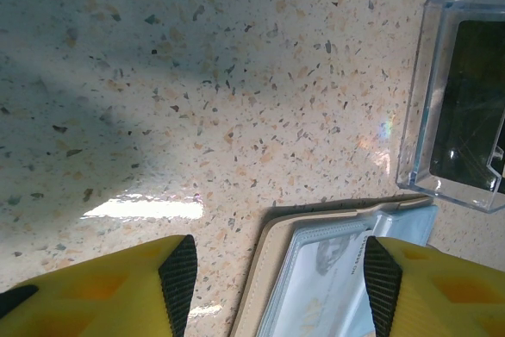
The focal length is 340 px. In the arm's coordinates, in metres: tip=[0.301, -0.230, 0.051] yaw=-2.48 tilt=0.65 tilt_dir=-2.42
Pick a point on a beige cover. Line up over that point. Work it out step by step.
Beige cover: at (278, 231)
Where the gripper would land: (213, 186)
Offset right in the picture ≈ 0.025 m
Offset up in the picture ≈ -0.031 m
Picture right, in the arm's axes = (cos(yaw), sin(yaw)) = (cos(-2.48), sin(-2.48)) = (-0.789, -0.614)
Picture up, in the arm's axes = (-sin(yaw), cos(yaw)) = (0.614, -0.789)
Move = offset right × picture right + offset up × picture up = 0.025 × (-0.789, -0.614) + (-0.031) × (0.614, -0.789) = (-0.039, 0.009) m
Target = tip + move = (0.301, -0.230) + (-0.039, 0.009) = (0.262, -0.221) m
Distance to move = √((-0.039)² + 0.009²) = 0.040 m
Lined up before the move (within 0.02 m)? 0.040 ≥ 0.02, so no
